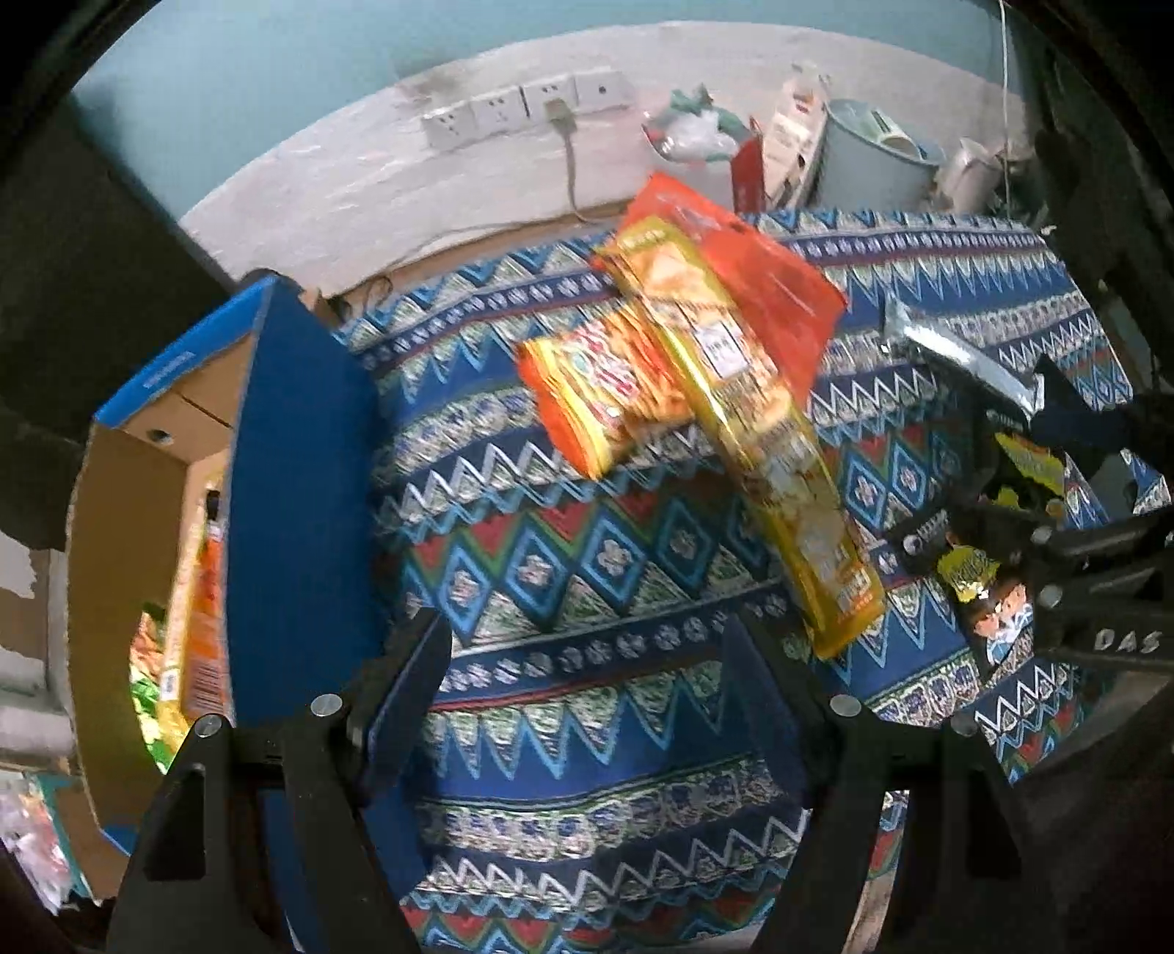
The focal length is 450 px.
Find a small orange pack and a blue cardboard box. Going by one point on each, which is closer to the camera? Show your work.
Small orange pack: at (602, 397), depth ≈ 20.5 cm
Blue cardboard box: at (294, 514), depth ≈ 16.9 cm
Compare the depths: 16.9 < 20.5
Closer: blue cardboard box
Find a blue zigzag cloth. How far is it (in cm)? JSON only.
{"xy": [588, 771], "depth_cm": 17.1}
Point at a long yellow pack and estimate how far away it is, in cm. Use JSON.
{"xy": [764, 441], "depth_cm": 17.9}
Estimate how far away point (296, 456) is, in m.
0.176
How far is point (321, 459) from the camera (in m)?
0.199
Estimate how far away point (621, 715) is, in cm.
18.2
